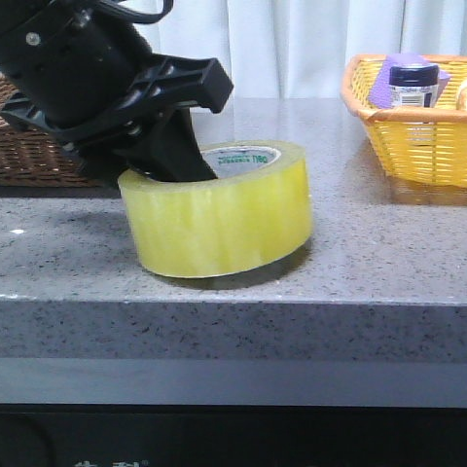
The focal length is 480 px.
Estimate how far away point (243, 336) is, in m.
0.260
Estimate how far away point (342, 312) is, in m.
0.253
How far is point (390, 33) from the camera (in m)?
0.787
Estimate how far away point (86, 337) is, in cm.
26.2
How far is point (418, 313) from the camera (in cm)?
25.2
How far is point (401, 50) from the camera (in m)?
0.803
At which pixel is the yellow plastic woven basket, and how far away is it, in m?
(449, 146), 0.347 m
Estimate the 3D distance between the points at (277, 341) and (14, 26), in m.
0.194
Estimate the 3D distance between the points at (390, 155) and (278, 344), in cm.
17.6
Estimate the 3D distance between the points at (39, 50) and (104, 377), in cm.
19.0
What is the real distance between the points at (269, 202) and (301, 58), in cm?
62.0
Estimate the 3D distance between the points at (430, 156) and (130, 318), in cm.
23.6
